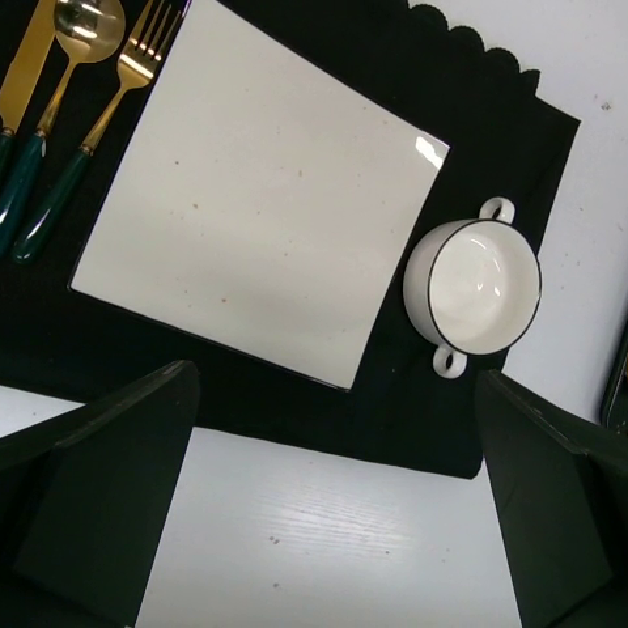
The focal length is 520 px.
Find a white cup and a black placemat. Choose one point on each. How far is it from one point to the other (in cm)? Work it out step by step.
White cup: at (472, 275), depth ≈ 43.5 cm
Black placemat: at (12, 327), depth ≈ 32.9 cm
Offset across the image ≈ 32.4 cm
Depth offset = 43.5 − 32.9 = 10.6 cm
Distance = √(offset across the image² + depth offset²) = √(32.4² + 10.6²) = 34.1 cm
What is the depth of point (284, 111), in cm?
37.0
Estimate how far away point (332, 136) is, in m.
0.385
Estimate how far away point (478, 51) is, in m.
0.428
